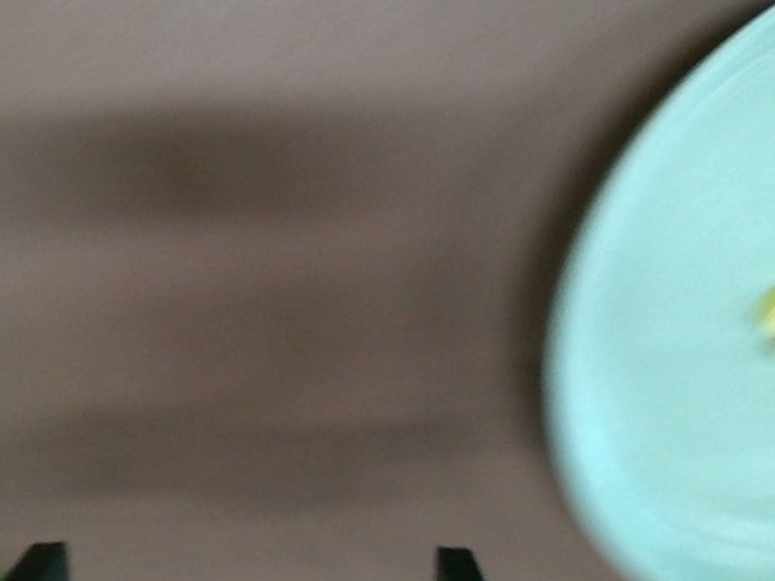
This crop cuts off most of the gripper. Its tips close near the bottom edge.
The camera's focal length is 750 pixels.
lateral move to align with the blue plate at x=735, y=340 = right by 13.8 centimetres
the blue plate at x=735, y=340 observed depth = 21.9 centimetres
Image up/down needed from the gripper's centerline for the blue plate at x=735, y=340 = up
